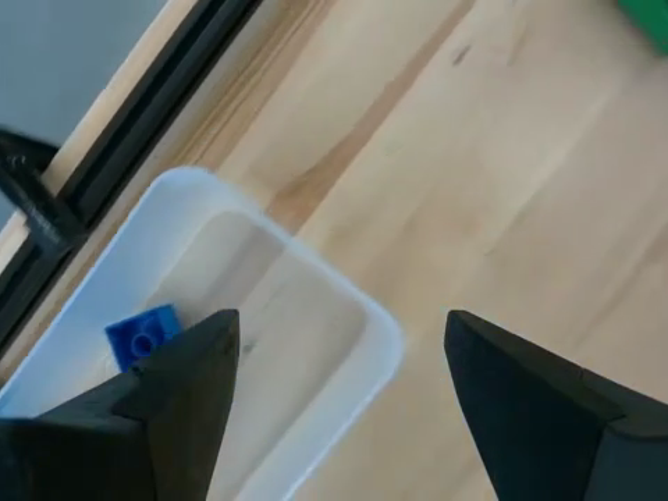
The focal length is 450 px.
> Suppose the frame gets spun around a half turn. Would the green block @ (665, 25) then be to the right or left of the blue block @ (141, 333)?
Left
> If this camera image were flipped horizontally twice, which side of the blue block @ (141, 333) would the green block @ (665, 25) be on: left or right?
Right
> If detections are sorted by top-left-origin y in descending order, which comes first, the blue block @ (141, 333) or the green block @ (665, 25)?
The blue block
